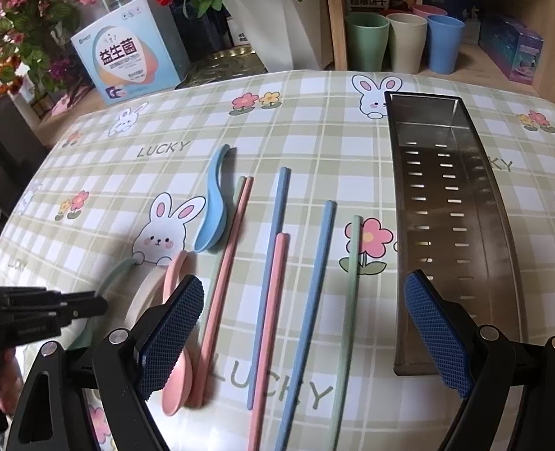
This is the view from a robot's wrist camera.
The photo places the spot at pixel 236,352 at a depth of 19.9 cm.
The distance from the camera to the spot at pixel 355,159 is 28.0 cm.
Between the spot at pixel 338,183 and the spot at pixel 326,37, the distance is 30.0 cm.
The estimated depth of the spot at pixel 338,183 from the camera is 26.7 cm.
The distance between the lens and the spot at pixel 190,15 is 49.6 cm.
